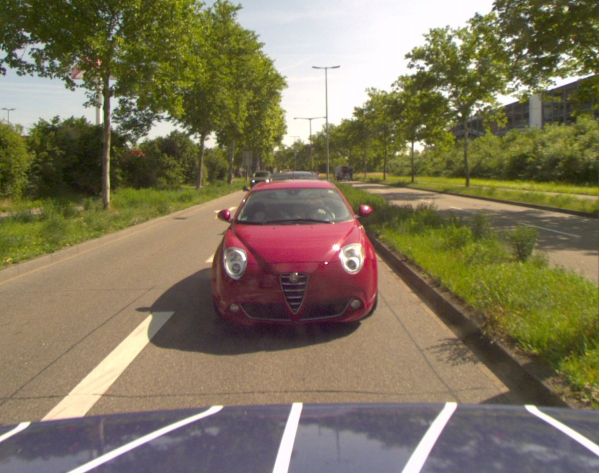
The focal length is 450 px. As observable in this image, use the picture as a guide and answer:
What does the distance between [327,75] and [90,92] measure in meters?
25.0

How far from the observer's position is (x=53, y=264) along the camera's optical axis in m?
8.54

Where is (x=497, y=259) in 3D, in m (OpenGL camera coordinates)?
(2.77, -0.31, -6.49)

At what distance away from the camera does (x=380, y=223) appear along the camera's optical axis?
10191mm

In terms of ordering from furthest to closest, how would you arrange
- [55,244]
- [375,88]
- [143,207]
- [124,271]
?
1. [375,88]
2. [143,207]
3. [55,244]
4. [124,271]

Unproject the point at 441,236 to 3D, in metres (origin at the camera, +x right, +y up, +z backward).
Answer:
(2.75, 0.04, -8.92)

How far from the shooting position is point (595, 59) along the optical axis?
17.0 m

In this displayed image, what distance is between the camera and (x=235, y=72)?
29.4 metres

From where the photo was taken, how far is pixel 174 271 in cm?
802

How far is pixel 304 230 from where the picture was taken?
6164 mm

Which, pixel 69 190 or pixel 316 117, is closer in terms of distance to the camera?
pixel 69 190

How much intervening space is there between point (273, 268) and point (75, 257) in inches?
256

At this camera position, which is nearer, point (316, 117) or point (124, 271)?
point (124, 271)

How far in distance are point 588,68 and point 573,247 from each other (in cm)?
1042

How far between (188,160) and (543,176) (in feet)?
121

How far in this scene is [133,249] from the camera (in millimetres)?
10472

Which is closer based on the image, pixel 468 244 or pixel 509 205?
pixel 468 244

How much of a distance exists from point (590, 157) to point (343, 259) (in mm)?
36866

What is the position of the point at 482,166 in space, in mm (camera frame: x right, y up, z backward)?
(21723, 8471, -53520)

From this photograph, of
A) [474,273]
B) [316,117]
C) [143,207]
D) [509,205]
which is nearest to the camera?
[474,273]

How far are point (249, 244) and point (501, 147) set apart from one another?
5995 centimetres

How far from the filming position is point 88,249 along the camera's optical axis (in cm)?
988

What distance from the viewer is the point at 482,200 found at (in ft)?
77.4
